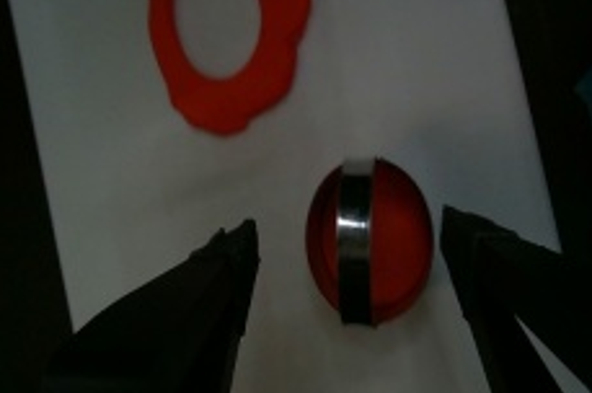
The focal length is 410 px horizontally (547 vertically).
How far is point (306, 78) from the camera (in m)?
0.21
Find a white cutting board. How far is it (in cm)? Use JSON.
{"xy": [407, 55], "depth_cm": 20.0}
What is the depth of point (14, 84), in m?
0.25
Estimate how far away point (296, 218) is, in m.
0.21
